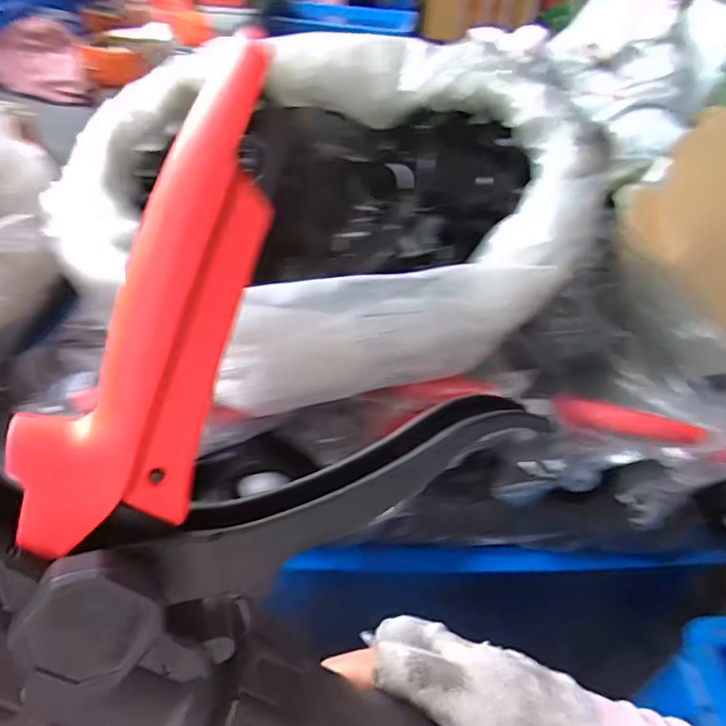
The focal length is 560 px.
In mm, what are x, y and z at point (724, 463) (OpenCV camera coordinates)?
(321, 89, 496)

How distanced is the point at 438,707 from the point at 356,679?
34 millimetres

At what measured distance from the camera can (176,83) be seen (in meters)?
0.492

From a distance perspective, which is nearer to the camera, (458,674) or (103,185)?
(458,674)

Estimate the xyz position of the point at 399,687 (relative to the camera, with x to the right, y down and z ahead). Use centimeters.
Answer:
(1.5, 13.2, 22.6)

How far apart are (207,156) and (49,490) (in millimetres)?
91

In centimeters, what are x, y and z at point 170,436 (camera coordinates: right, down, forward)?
(-5.3, 2.0, 15.3)

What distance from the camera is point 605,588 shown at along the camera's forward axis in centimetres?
87.6

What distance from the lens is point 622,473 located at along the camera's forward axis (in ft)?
1.706

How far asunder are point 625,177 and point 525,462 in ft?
4.482

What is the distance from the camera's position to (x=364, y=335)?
418 mm

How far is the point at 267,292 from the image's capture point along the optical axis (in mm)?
385

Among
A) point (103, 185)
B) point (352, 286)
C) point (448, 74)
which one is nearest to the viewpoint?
point (352, 286)

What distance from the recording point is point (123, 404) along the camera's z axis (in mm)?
142

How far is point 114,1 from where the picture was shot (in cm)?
161.0

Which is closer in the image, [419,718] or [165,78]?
[419,718]

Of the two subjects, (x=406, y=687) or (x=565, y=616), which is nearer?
(x=406, y=687)

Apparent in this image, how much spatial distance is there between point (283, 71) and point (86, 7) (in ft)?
4.832

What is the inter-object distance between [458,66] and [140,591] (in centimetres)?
54.4

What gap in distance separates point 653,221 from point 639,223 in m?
0.056

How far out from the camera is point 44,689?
13.7cm

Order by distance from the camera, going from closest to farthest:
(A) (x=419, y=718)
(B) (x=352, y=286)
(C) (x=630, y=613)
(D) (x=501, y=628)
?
(A) (x=419, y=718) < (B) (x=352, y=286) < (C) (x=630, y=613) < (D) (x=501, y=628)

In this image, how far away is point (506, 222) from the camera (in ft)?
1.595
